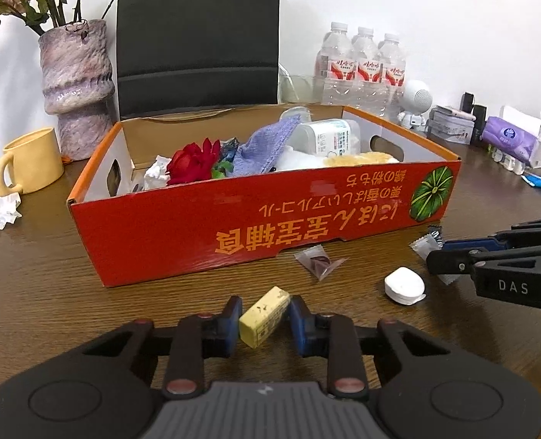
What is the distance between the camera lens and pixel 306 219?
20.1 cm

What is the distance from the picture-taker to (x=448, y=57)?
543mm

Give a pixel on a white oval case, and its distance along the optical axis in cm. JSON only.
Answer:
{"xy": [404, 285], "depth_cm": 17.4}

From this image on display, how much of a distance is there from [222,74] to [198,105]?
61mm

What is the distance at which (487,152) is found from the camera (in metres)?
0.569

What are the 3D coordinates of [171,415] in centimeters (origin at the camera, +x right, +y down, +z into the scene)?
(-2.0, 4.0, 4.6)

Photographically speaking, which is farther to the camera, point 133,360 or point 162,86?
point 162,86

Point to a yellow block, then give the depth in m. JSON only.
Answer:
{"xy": [265, 316], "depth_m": 0.138}

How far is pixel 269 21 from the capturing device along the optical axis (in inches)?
14.15

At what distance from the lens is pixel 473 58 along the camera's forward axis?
549mm

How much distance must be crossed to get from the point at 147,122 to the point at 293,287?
0.909 ft

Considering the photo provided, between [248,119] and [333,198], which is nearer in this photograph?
[333,198]

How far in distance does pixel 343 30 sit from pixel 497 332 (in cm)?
54.2

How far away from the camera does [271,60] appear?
15.51 inches

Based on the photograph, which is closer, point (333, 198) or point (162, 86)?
point (333, 198)

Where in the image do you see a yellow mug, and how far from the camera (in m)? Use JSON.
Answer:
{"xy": [28, 165], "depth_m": 0.292}

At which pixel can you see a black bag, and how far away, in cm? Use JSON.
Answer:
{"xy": [199, 44], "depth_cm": 36.5}

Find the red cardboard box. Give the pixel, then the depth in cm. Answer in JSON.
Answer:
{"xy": [268, 224], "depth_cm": 19.1}

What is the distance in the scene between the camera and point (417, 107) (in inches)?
21.21

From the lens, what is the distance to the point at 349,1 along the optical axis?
0.449 m

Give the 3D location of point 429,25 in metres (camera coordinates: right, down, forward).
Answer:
(0.383, -0.472, 0.493)

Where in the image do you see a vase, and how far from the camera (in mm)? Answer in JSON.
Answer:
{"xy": [76, 91], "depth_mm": 337}

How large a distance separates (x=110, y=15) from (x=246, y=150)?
1.311ft
